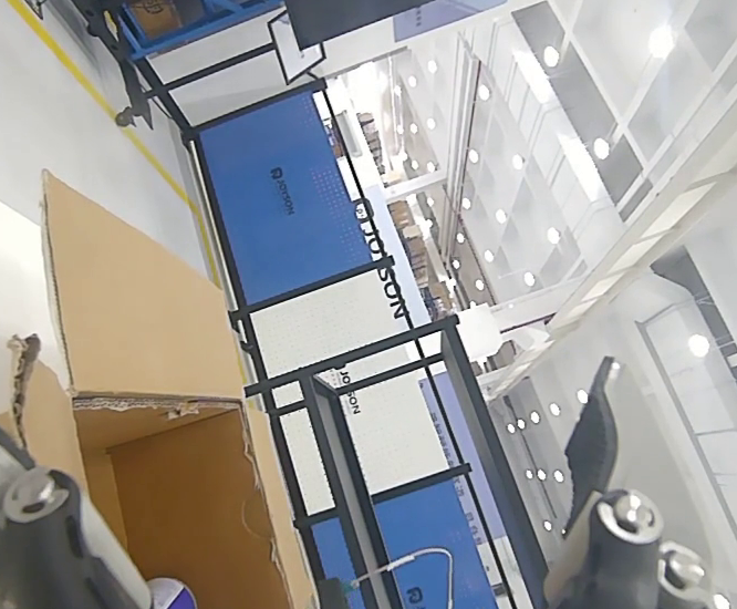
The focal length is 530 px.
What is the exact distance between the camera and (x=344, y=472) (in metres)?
1.21

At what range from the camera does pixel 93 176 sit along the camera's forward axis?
7.384ft

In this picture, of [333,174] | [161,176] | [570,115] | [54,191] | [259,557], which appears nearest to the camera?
[54,191]

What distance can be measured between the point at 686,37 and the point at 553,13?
112.6 centimetres

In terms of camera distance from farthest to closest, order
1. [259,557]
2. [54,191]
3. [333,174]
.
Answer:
[333,174], [259,557], [54,191]

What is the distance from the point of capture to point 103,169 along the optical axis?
2386 millimetres

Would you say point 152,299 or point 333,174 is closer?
point 152,299

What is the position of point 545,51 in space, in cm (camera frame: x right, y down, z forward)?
(153.2, -219.5, 476.2)

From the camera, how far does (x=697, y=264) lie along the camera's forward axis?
5119 mm

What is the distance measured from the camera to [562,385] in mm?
5749

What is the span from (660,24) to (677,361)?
10.006 feet

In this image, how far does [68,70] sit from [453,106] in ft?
11.03

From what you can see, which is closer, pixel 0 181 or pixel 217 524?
pixel 217 524

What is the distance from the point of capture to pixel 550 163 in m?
5.15

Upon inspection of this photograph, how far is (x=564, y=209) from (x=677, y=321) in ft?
5.28

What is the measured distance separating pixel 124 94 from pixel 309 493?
2576 mm

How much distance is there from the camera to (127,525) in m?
0.52

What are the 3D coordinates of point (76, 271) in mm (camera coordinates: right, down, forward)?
(-157, -18, 278)

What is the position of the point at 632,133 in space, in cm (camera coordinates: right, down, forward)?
(230.8, -149.4, 477.8)

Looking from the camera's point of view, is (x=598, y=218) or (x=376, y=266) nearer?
(x=376, y=266)

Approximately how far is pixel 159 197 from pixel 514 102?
3467 mm

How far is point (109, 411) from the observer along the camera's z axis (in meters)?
0.34

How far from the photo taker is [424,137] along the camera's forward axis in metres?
5.03
